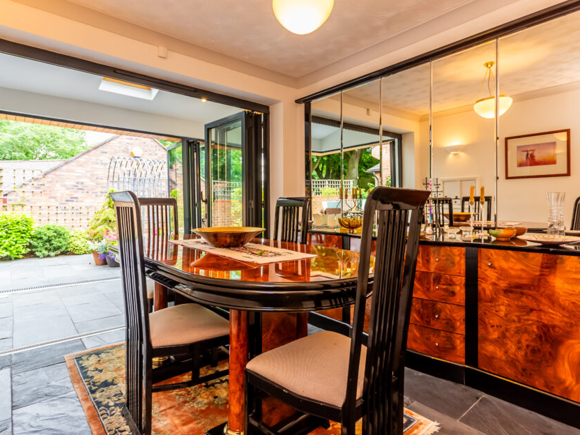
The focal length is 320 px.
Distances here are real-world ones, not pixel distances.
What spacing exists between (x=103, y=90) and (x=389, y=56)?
3.35m

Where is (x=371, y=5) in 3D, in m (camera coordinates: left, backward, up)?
(-0.61, -2.41, 1.59)

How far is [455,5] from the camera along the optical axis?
2.44 meters

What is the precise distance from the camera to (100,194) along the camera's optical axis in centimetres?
749

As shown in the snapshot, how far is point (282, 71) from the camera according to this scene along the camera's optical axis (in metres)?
3.60

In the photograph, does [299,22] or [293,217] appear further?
[293,217]

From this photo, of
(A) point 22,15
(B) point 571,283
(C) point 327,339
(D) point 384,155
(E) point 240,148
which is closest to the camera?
(C) point 327,339

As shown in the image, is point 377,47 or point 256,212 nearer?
point 377,47

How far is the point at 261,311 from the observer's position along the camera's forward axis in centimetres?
104

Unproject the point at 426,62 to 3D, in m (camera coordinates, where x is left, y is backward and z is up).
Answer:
(-1.08, -2.60, 1.24)

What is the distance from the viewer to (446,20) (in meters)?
2.54

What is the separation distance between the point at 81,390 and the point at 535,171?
301 cm

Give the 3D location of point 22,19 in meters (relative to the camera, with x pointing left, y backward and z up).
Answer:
(1.82, -2.07, 1.35)

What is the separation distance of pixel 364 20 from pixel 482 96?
43.3 inches

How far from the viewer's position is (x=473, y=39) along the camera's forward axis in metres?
2.28

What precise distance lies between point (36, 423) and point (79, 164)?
23.8ft

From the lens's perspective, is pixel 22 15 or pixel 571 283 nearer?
pixel 571 283

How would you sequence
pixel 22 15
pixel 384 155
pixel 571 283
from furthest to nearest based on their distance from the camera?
1. pixel 384 155
2. pixel 22 15
3. pixel 571 283

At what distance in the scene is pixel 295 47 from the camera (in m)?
3.03

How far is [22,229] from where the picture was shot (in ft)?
19.7

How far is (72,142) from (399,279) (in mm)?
11694

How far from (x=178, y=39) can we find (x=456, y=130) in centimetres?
249

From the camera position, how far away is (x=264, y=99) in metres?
3.60
